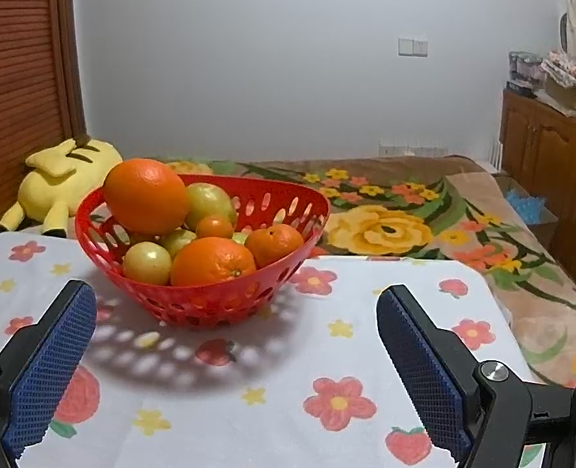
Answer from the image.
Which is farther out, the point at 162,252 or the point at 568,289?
The point at 568,289 is farther.
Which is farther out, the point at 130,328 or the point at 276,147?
The point at 276,147 is farther.
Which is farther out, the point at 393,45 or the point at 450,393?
The point at 393,45 is farther.
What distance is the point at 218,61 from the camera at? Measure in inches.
Somewhere near 80.6 inches.
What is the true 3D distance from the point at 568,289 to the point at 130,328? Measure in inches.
Roughly 38.3 inches in a straight line.
